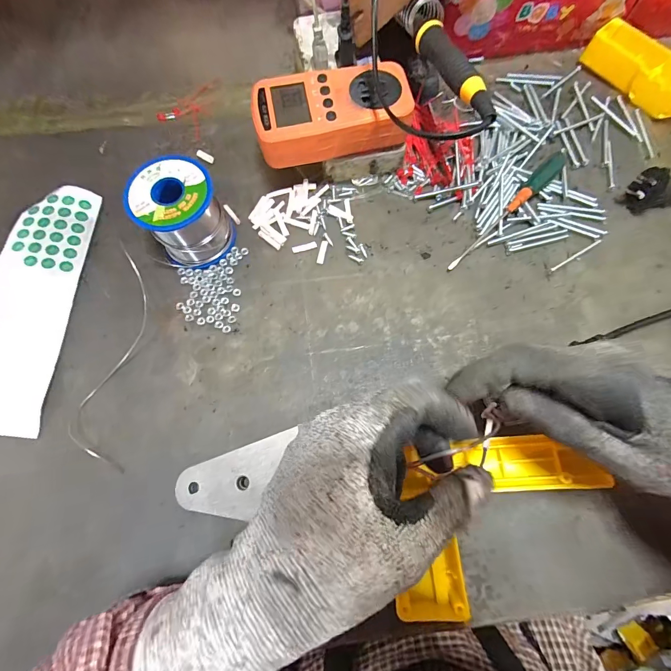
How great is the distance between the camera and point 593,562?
24.3 centimetres

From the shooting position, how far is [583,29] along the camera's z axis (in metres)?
0.366

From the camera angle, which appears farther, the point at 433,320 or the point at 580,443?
the point at 433,320

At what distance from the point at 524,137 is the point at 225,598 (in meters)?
0.426

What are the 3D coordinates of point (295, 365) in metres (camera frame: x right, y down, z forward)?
(-0.033, 0.025, 0.290)

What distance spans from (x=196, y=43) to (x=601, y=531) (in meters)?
0.598

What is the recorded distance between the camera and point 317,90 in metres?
0.287

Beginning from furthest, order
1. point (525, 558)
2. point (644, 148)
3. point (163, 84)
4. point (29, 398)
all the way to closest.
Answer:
1. point (163, 84)
2. point (644, 148)
3. point (29, 398)
4. point (525, 558)

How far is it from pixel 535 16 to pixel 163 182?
1.271ft

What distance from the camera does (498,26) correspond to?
35.3 cm

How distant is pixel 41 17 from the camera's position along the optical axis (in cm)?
42.3

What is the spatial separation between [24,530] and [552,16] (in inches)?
25.00

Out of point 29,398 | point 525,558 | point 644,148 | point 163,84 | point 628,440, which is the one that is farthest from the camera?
point 163,84

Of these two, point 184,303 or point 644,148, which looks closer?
point 184,303

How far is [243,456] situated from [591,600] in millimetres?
253

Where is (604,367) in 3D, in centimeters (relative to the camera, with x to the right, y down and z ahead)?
(12.3, 1.5, 16.3)

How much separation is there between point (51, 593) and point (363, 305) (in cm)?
30.3

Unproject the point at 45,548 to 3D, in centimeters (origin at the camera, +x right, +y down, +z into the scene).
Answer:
(-20.4, 15.0, 25.0)

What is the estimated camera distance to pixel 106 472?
0.260 metres

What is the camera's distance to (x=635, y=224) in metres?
0.318

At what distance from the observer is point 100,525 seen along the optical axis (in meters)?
0.250

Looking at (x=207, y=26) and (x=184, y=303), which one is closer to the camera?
(x=184, y=303)

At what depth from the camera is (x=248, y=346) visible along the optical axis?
0.296 metres
